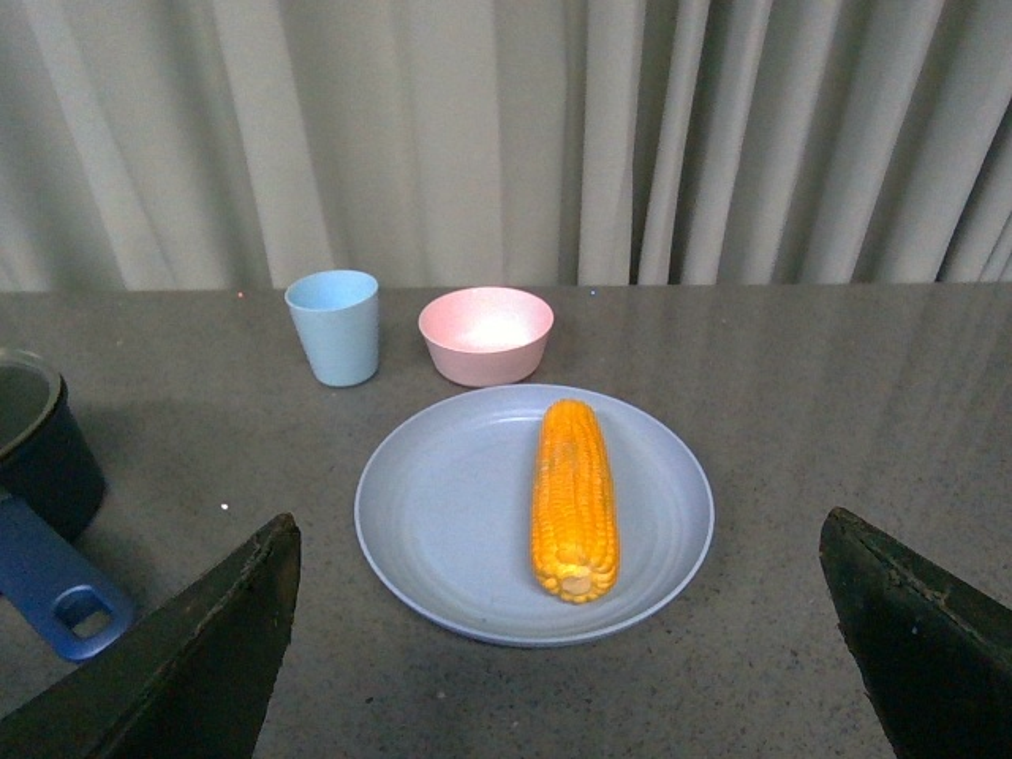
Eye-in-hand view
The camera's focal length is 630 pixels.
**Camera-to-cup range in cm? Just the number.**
50.5

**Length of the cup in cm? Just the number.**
10.2

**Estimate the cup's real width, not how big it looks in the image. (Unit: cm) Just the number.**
6.6

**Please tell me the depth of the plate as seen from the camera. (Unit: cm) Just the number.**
40.6

